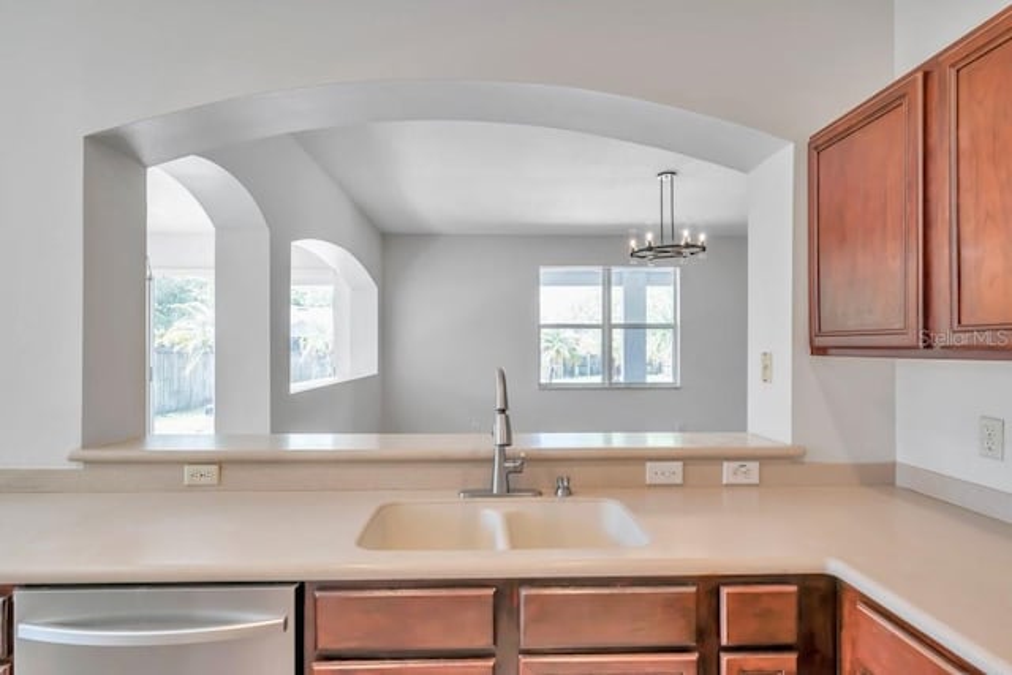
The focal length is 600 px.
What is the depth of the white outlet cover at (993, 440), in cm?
155.7
